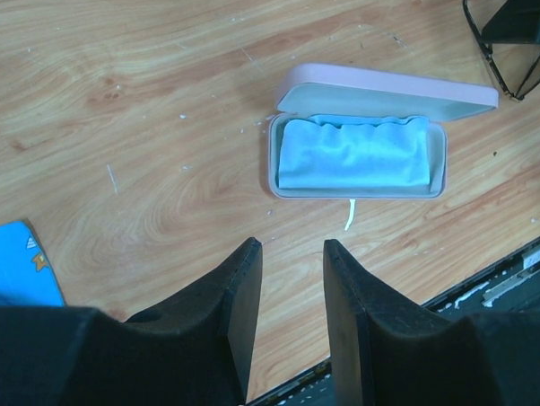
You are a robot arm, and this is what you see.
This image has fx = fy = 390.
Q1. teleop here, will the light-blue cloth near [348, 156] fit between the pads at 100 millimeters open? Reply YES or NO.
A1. YES.

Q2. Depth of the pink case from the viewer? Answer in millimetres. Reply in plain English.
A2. It's about 252 millimeters away.

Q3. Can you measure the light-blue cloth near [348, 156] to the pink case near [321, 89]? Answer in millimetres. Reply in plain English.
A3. Close to 92 millimeters.

